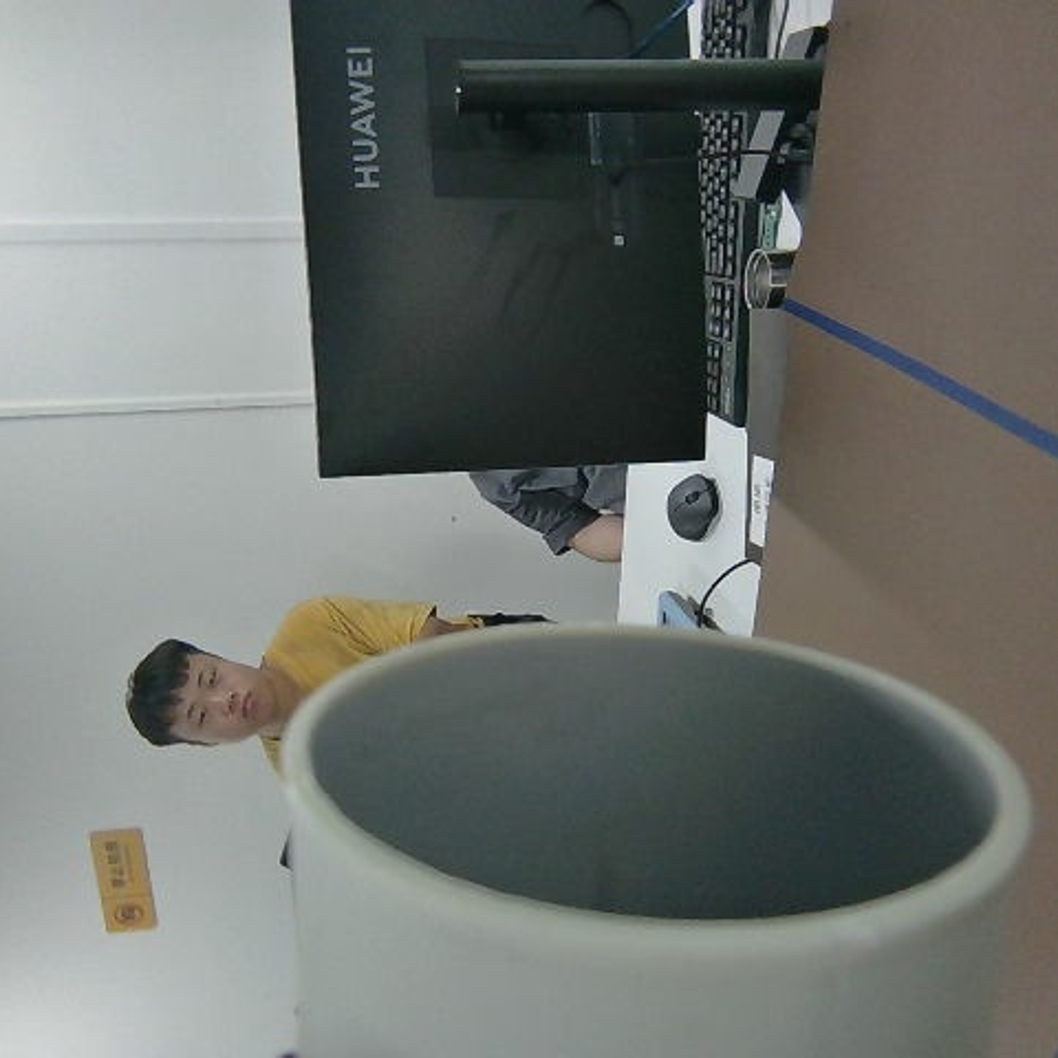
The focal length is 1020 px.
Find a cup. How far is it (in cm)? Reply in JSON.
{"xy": [583, 843], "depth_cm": 15.4}
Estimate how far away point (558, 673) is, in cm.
15.5
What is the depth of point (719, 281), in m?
1.093
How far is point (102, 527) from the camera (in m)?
2.671
